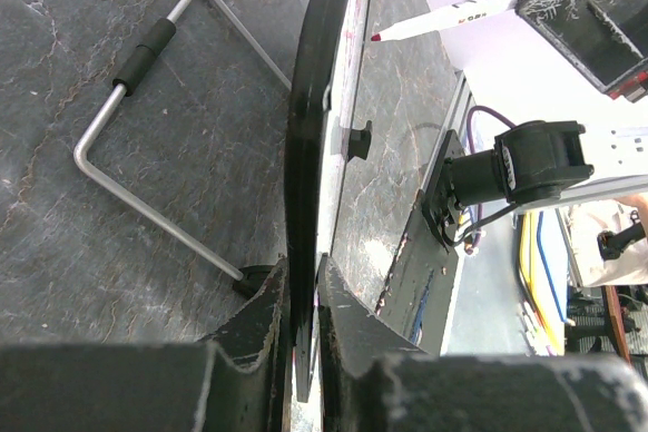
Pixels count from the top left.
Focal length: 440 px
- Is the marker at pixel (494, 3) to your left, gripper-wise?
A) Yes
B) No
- B)
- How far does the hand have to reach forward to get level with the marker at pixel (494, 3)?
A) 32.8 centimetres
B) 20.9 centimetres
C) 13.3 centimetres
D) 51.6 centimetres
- C)
